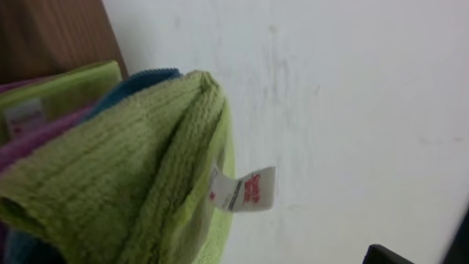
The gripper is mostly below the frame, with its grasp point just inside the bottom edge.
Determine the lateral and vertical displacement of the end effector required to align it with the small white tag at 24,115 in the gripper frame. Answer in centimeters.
Left by 10.0 centimeters; up by 2.8 centimeters.

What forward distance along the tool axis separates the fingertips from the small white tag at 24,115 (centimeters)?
6.5 centimeters.

